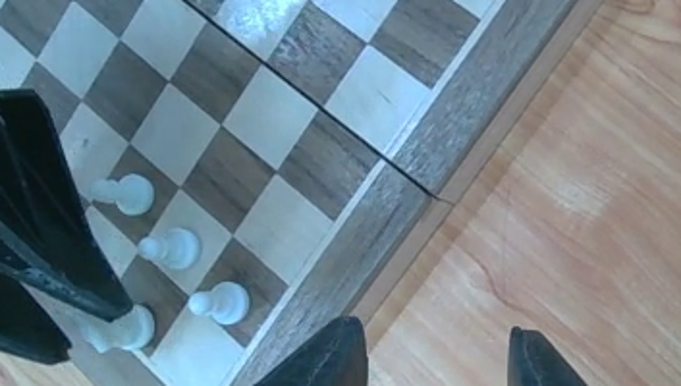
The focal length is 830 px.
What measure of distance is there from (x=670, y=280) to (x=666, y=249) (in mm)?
11

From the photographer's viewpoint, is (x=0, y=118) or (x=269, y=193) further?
(x=269, y=193)

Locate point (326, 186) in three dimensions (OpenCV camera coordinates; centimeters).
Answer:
(-0.4, -0.2, 30.7)

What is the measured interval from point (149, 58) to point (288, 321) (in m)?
0.121

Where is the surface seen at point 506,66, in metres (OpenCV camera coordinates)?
(0.058, -0.043, 0.282)

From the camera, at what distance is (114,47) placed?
35.5 cm

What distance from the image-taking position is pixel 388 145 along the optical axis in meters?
0.298

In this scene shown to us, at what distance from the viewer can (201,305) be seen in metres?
0.318

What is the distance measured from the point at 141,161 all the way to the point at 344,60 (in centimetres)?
9.4

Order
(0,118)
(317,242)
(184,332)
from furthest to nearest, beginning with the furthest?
(184,332) > (317,242) > (0,118)

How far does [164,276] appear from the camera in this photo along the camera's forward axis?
0.333 m

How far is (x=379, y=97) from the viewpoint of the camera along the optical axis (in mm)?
302

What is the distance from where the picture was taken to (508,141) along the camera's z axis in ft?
1.000

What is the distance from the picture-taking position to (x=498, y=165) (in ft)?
1.003

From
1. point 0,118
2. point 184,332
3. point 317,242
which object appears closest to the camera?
point 0,118

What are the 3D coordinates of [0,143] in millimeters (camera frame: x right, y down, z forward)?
(-104, -15, 278)

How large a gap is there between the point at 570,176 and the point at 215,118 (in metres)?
0.137

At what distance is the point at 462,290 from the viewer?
30.7 cm

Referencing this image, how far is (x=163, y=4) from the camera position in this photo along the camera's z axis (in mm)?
347

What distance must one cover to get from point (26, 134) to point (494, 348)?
0.175 metres

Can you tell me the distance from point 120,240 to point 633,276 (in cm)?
20.0

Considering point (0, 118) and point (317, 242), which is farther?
point (317, 242)

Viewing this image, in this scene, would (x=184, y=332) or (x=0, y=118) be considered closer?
(x=0, y=118)
